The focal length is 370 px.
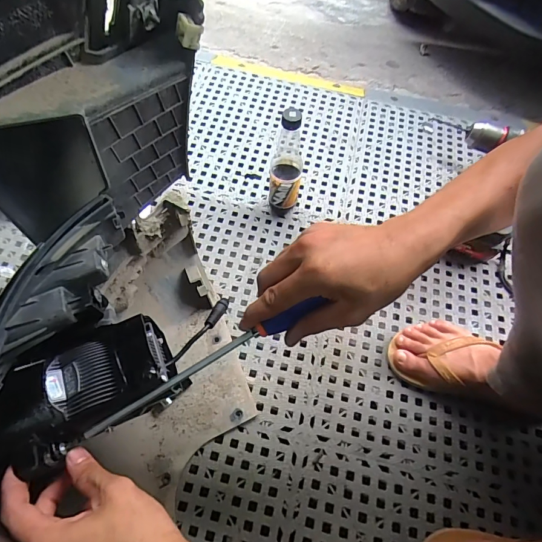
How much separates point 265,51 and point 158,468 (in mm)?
1041

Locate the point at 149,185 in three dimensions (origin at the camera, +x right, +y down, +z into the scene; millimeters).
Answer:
(-116, -81, 351)

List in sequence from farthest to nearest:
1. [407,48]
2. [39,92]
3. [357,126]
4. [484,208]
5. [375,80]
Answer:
[407,48]
[375,80]
[357,126]
[484,208]
[39,92]

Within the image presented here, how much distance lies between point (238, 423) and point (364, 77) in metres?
0.915

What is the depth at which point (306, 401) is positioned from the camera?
573mm

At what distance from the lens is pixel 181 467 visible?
1.683ft

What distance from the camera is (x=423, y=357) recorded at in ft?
1.895

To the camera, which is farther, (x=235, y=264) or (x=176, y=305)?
(x=235, y=264)

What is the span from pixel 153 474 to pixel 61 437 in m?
0.236

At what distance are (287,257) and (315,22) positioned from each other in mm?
1244

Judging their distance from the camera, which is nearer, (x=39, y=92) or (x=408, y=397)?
(x=39, y=92)

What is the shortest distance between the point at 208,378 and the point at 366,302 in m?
0.345

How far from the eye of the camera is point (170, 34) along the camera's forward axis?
291mm

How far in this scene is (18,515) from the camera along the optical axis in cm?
26.8

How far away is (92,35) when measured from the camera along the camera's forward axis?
0.865 feet

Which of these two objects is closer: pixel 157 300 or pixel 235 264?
pixel 157 300

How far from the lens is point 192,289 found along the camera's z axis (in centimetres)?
59.3

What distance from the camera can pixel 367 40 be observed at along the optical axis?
1.175 meters

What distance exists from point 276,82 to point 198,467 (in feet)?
2.760

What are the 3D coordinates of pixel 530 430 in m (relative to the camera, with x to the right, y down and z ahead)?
(0.388, 0.239, 0.570)

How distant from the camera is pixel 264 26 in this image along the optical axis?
1.156 meters

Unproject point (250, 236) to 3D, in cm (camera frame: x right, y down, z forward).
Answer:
(-4.0, -6.6, 71.2)

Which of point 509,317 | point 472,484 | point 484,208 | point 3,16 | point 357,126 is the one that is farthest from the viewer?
point 357,126
